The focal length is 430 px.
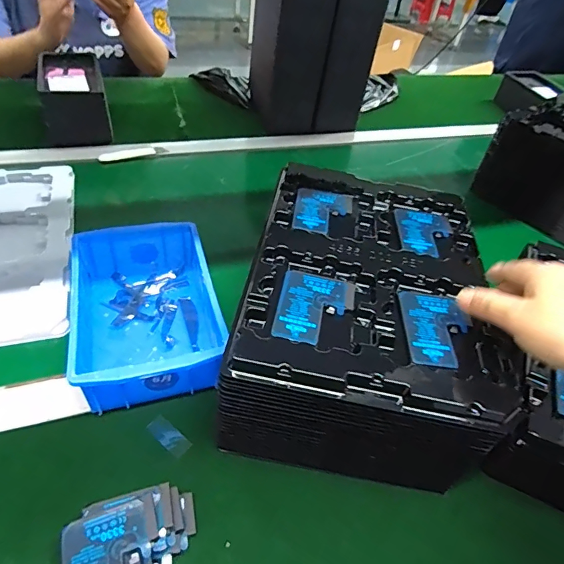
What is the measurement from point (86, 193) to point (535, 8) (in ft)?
4.59

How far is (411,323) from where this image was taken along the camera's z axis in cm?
34.4

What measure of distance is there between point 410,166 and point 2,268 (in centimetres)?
67.1

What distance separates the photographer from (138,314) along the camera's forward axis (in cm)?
46.0

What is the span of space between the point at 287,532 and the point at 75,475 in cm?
17.6

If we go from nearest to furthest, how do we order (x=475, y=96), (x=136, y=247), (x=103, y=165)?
(x=136, y=247) < (x=103, y=165) < (x=475, y=96)

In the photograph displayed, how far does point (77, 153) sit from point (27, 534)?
553 mm

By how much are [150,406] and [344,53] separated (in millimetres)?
675

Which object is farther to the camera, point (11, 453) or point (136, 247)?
point (136, 247)

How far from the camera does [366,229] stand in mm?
436

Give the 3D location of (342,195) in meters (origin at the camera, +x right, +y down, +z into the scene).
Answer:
(0.067, -0.095, 0.472)

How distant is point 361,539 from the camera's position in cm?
33.3

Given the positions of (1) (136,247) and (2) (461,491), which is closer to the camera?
(2) (461,491)

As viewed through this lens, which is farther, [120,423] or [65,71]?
[65,71]

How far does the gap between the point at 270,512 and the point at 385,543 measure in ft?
0.30

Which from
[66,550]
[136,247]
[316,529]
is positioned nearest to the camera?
[66,550]

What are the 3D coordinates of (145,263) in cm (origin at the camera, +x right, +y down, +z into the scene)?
(-16.2, -2.2, 50.4)

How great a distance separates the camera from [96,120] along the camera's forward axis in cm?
71.2

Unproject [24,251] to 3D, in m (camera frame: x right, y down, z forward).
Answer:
(-0.312, -0.037, 0.516)

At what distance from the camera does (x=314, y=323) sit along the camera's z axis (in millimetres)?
330

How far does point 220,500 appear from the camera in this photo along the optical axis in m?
0.34

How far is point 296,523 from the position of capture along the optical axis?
335mm

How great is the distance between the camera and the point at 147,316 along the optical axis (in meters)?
0.46
